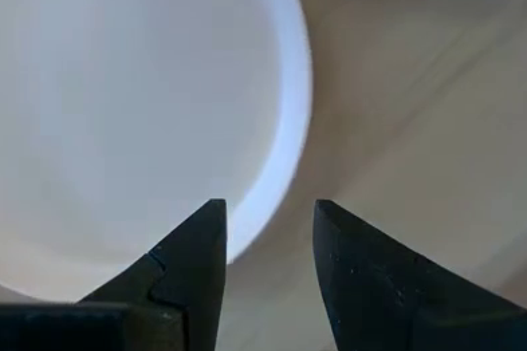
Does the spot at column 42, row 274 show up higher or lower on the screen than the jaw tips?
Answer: lower
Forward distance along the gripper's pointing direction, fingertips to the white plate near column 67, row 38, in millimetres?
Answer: 86 millimetres
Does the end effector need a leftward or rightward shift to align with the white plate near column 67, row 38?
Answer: left
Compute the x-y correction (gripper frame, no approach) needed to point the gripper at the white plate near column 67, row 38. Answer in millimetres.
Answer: 80 millimetres left and 36 millimetres up
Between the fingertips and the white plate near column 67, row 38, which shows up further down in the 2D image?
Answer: the fingertips
